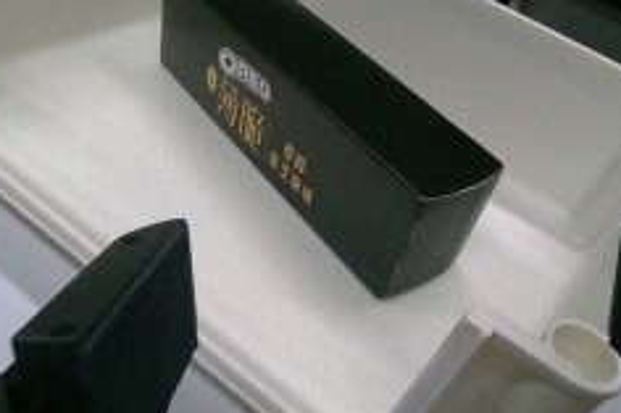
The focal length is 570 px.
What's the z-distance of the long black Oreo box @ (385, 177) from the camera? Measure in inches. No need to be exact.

About 8 inches.

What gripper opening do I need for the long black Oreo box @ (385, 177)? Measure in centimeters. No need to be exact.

I'd put it at 7 centimeters.

